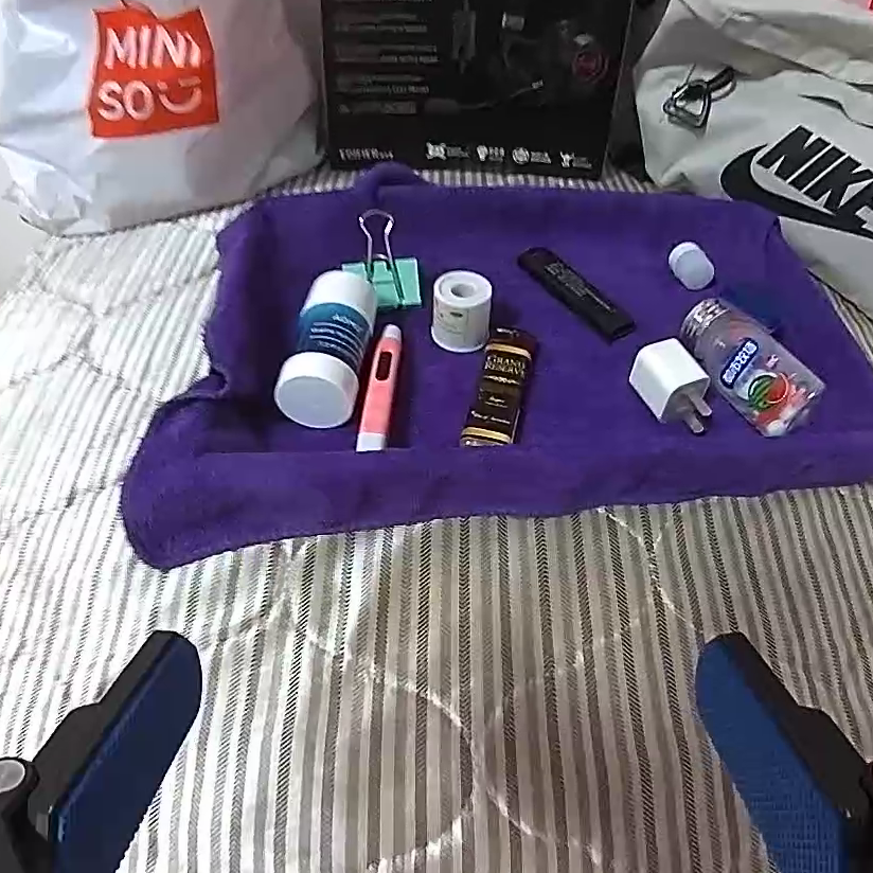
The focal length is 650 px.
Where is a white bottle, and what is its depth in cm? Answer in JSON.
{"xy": [327, 350], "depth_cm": 28.0}
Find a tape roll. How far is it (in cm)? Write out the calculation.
Location: (462, 309)
Edges: (458, 353), (464, 270)
Size in the image = sqrt((464 - 458)^2 + (353 - 270)^2) = 83 px
Physical size ≈ 4.2 cm
Distance from the camera = focal length * physical size / size in the image = 650 * 4.2 / 83 = 32.9 cm
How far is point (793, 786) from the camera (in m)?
0.072
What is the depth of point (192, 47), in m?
0.296
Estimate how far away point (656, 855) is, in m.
0.188
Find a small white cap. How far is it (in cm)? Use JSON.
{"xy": [690, 265], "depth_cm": 36.1}
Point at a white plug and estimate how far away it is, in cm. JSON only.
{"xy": [666, 381], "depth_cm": 28.8}
